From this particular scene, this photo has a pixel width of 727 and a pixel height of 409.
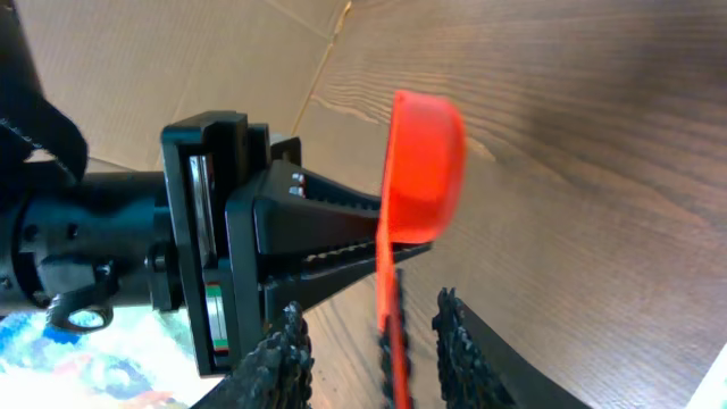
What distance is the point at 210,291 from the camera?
0.13 metres

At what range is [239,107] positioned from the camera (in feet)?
2.35

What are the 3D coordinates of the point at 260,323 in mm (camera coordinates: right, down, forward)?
(-37, 45, 139)

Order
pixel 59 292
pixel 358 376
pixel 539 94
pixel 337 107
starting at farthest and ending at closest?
pixel 337 107 > pixel 358 376 > pixel 539 94 > pixel 59 292

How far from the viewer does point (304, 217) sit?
0.13m

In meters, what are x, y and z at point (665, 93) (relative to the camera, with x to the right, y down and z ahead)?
(0.207, -0.074, 0.247)

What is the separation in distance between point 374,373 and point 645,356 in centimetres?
24.6

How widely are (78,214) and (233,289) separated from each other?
0.198 ft

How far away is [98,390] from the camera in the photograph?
77.6cm

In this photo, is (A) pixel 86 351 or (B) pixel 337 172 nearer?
(B) pixel 337 172

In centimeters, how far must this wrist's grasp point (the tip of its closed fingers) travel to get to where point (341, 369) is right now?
37.1

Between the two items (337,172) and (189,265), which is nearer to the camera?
(189,265)

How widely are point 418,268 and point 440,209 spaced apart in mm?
257

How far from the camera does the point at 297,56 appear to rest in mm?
731

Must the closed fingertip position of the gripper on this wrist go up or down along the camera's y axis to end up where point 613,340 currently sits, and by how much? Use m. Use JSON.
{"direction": "down", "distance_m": 0.052}

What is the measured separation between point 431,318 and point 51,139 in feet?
1.01

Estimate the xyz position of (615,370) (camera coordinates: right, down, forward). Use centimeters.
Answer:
(15.7, 10.3, 22.4)

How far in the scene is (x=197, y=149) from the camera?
0.12m

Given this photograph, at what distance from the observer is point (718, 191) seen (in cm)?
21.1

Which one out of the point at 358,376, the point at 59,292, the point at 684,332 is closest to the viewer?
the point at 59,292

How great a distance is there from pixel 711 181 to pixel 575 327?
0.12m

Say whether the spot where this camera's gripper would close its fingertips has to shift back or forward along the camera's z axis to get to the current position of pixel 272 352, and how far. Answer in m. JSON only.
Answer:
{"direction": "back", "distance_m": 0.021}

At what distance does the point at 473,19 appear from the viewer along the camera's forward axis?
1.402 feet

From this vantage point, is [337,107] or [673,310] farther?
[337,107]

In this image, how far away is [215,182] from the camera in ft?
0.42

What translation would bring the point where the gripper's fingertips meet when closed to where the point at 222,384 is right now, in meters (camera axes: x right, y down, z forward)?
(-0.023, -0.004, -0.032)

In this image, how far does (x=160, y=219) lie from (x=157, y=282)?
0.02 meters
